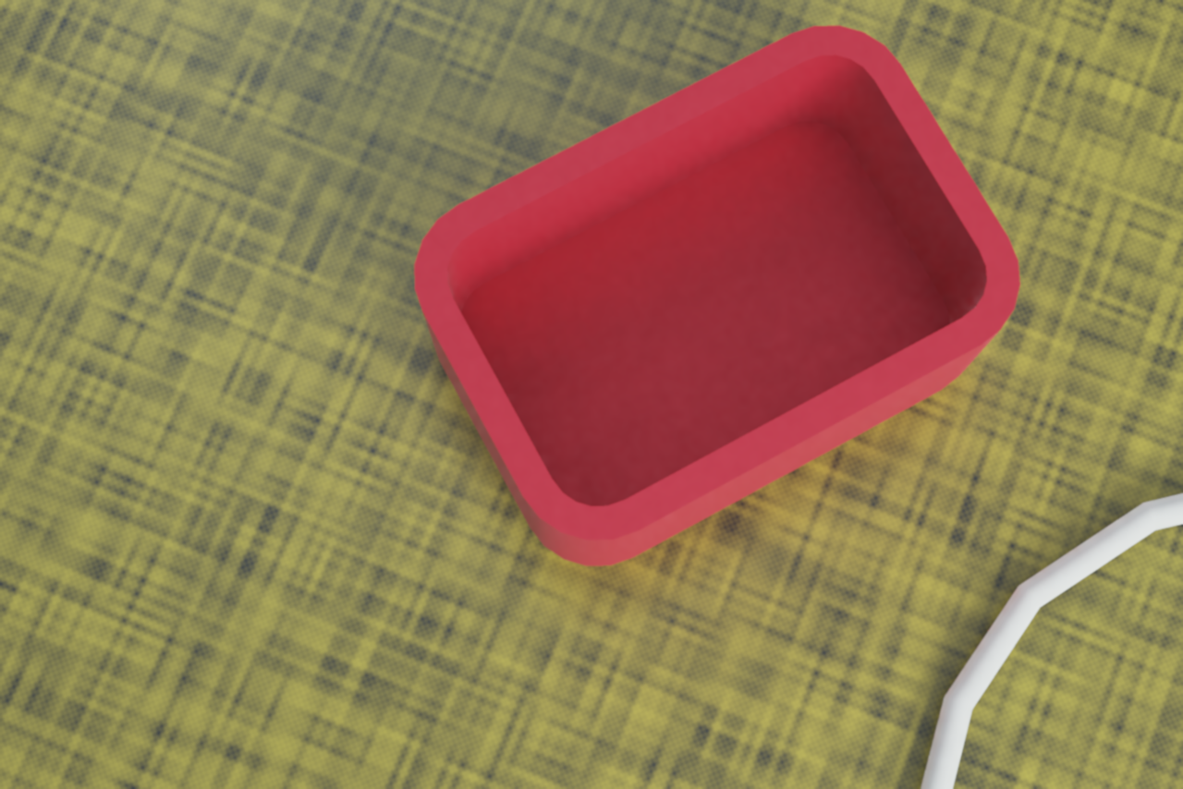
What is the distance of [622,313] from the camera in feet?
1.151

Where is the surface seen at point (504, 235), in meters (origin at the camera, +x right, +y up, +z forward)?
(-0.016, 0.029, 0.331)

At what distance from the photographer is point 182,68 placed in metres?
0.365

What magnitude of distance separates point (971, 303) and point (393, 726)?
133 millimetres

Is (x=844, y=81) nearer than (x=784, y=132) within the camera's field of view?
Yes

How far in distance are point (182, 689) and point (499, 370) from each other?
0.085m

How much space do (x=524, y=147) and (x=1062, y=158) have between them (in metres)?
0.108

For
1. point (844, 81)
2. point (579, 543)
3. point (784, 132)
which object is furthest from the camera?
point (784, 132)

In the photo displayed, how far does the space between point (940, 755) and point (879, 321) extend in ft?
0.274

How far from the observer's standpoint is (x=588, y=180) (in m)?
0.327

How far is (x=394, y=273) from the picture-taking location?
356mm

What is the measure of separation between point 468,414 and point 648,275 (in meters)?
0.045

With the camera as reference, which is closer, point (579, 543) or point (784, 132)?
point (579, 543)

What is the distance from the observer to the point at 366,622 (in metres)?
0.341

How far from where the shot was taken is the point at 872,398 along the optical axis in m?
0.314

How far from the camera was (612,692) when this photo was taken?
0.338 metres

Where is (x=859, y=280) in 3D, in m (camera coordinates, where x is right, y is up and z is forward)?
(0.053, 0.022, 0.353)

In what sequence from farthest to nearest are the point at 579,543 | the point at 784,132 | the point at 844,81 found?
the point at 784,132
the point at 844,81
the point at 579,543

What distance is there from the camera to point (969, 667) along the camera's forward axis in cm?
33.5

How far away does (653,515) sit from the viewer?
30.9cm

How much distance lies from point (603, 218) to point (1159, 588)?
0.421ft

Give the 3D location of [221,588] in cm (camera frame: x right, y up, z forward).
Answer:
(-7.1, -3.7, 34.2)
